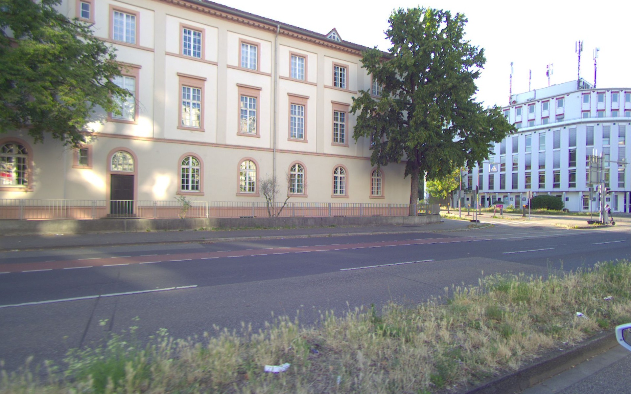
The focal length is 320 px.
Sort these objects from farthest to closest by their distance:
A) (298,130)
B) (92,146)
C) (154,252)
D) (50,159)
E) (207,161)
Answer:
(298,130) → (207,161) → (92,146) → (50,159) → (154,252)

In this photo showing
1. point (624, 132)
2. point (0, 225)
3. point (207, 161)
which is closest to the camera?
point (0, 225)

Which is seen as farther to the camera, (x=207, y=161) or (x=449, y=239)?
(x=207, y=161)

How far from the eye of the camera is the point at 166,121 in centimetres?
1893

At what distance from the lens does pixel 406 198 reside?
27.9 meters

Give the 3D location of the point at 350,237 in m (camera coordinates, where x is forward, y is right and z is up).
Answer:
(14.23, 1.44, -1.61)

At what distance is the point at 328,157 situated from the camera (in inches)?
950

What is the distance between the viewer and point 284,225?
17.8m

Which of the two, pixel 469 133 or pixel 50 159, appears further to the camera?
pixel 469 133

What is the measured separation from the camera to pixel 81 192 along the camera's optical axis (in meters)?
17.0

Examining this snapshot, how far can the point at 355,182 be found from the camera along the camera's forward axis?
83.1 ft

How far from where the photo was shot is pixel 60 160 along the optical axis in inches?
638

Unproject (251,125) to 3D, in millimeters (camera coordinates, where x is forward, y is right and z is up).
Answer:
(21762, -4466, 4750)

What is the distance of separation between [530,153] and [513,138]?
14.7 feet

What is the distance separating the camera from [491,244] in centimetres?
1163

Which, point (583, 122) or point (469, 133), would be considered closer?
point (469, 133)

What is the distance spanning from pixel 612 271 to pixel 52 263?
11509 mm

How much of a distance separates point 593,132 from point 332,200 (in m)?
59.1

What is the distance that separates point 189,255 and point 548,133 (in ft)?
237

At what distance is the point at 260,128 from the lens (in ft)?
71.2

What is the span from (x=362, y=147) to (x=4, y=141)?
21182 millimetres

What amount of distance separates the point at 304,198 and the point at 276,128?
5.08 m

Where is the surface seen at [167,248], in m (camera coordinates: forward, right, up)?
(10.36, -4.81, -1.50)
